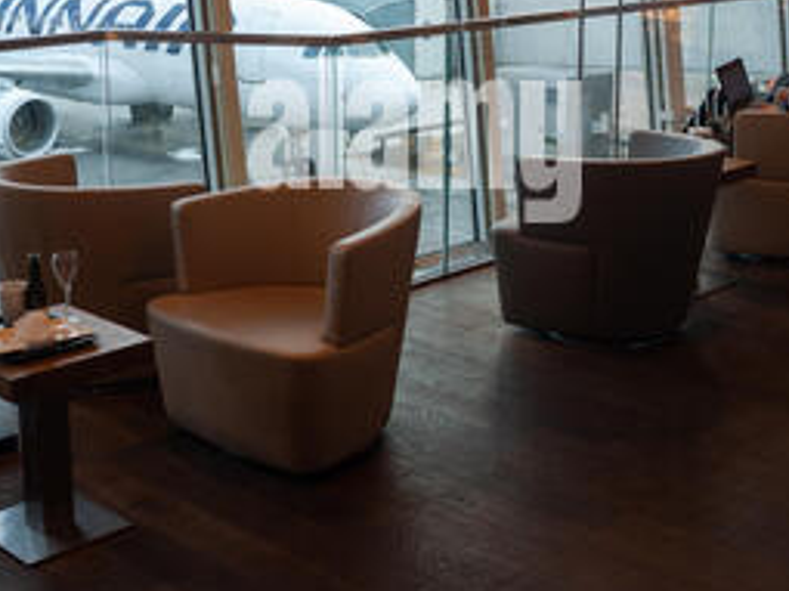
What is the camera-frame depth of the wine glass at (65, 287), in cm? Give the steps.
Opposite edges: (66, 249), (66, 319)
Real span parallel to the image plane ≈ 19.1 cm
Span in the image = 319 − 249 = 70 px
Focal length ≈ 1290 px
Distance = focal length × real span / span in the image = 1290 × 19.1 / 70 = 352.0 cm
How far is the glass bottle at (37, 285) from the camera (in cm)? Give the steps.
Opposite edges: (36, 253), (36, 310)
Real span parallel to the image plane ≈ 15.9 cm
Span in the image = 310 − 253 = 57 px
Distance = focal length × real span / span in the image = 1290 × 15.9 / 57 = 359.8 cm
